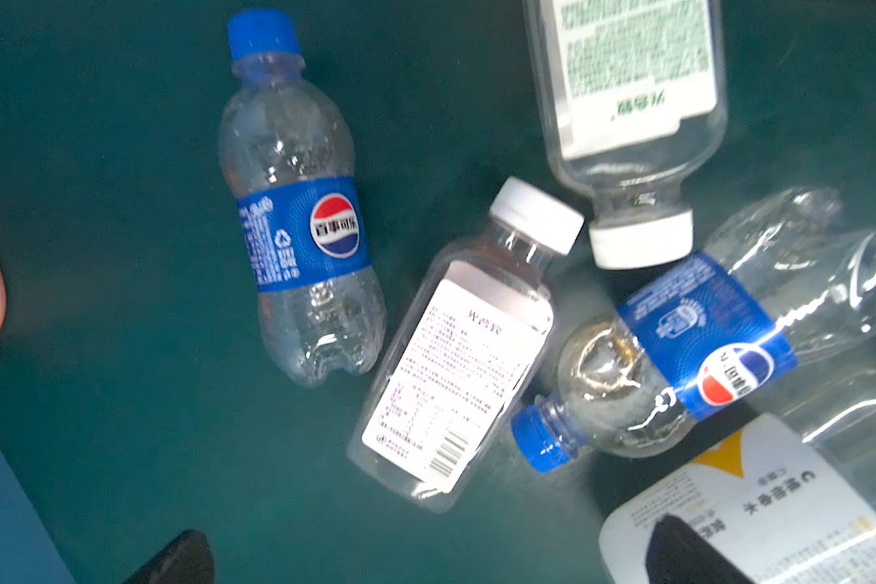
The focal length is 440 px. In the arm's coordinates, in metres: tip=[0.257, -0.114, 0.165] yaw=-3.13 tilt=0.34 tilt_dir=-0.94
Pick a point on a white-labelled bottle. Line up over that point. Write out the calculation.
White-labelled bottle: pixel (462, 366)
Where the gripper would land: (465, 360)
Offset right in the image ≈ -0.002 m
Offset up in the image ≈ -0.003 m
Image right, in the arm's axes = (cos(yaw), sin(yaw)) = (cos(-3.13), sin(-3.13)) = (-1.000, -0.012)
Image up, in the arm's axes = (-sin(yaw), cos(yaw)) = (0.012, -1.000)
Move = offset right × image right + offset up × image up = -0.002 × (-1.000, -0.012) + (-0.003) × (0.012, -1.000) = (0.002, 0.003) m
New position = tip + move = (0.257, -0.114) + (0.002, 0.003) = (0.259, -0.111) m
Distance to move = √(0.002² + 0.003²) = 0.004 m
Lined up to begin with (within 0.02 m)? 0.004 < 0.02, so yes
